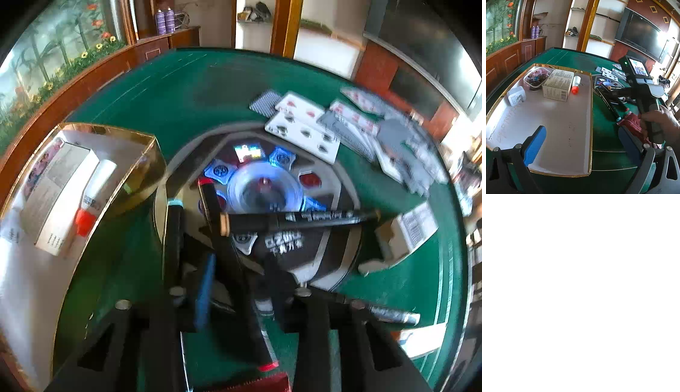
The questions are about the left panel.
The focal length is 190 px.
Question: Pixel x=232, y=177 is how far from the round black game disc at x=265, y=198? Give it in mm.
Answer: About 34 mm, straight-line.

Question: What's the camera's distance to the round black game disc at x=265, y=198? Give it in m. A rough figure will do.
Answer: 0.15 m, roughly.

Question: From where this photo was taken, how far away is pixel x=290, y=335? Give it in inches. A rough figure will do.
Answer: Around 4 in.

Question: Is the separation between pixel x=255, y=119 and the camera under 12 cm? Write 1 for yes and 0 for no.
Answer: 0

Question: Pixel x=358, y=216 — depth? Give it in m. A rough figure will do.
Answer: That's 0.13 m.

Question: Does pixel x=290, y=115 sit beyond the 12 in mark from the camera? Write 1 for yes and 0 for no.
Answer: 0

